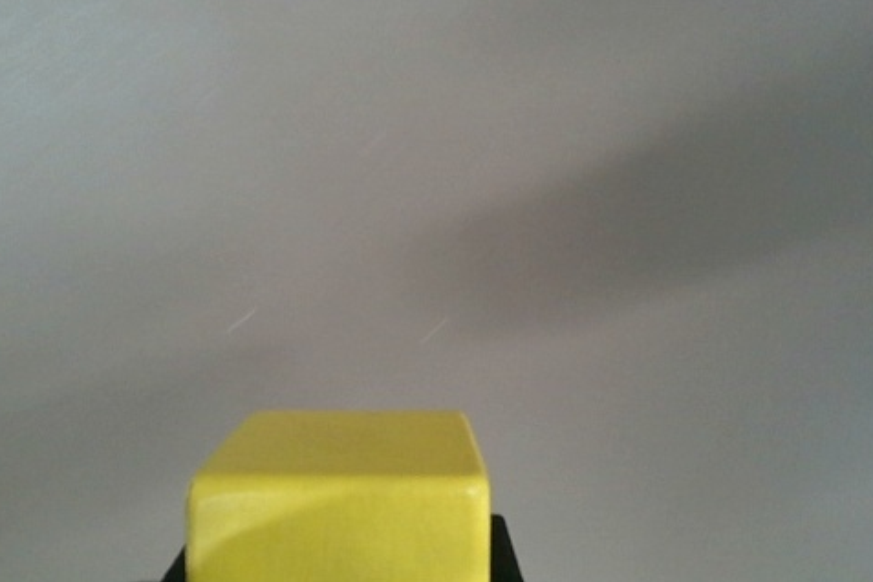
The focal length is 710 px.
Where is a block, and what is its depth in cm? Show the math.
Pixel: (337, 540)
Edge pixels: (187, 571), (487, 571)
Apparent size = 487 - 187 = 300 px
True size ~ 5.0 cm
Depth = focal length * true size / apparent size = 710 * 5.0 / 300 = 11.8 cm
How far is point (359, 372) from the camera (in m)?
0.342
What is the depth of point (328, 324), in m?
0.331
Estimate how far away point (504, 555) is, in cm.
13.5
